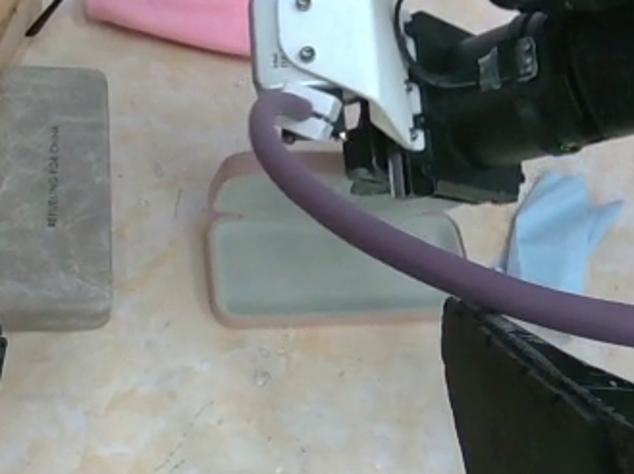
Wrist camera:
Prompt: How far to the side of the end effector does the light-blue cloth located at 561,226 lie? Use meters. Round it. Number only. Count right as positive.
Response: +0.23

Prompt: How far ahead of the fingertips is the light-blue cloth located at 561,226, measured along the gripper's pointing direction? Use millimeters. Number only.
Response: 248

